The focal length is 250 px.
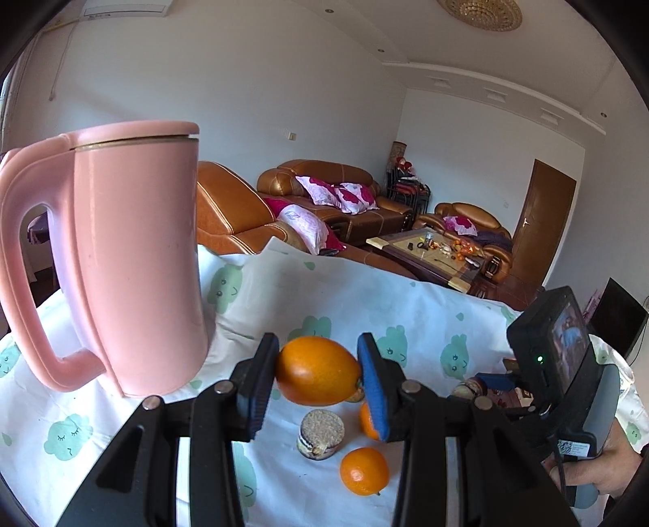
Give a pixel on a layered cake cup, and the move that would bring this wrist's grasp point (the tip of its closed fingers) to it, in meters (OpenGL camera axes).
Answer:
[321,434], offset (0.003, -0.076, -0.019)

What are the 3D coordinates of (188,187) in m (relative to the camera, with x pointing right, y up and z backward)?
(-0.089, 0.063, -0.148)

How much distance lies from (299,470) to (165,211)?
20.2cm

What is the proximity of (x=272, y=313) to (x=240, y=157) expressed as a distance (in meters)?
2.322

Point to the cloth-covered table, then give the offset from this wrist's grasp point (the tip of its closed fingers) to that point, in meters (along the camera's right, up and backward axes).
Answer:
(345, 300), offset (0.032, 0.008, -0.154)

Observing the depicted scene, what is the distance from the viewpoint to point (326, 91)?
2.422m

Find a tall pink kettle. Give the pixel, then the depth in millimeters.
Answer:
[122, 260], 114 millimeters

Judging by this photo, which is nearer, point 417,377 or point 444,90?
point 417,377

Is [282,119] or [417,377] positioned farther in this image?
[282,119]

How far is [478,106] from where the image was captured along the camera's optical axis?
2857 millimetres

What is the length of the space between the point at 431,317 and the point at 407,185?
3916mm

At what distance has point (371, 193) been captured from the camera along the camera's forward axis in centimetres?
336.8

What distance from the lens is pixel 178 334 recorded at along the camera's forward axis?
6.87 inches

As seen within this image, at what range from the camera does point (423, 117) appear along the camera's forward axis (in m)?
3.552

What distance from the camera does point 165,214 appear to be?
131 mm

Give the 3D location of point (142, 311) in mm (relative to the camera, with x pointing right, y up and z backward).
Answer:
(-120, -23, -138)

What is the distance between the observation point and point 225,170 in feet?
3.631

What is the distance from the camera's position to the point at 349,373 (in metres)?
0.101

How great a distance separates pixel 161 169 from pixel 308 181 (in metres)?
2.368
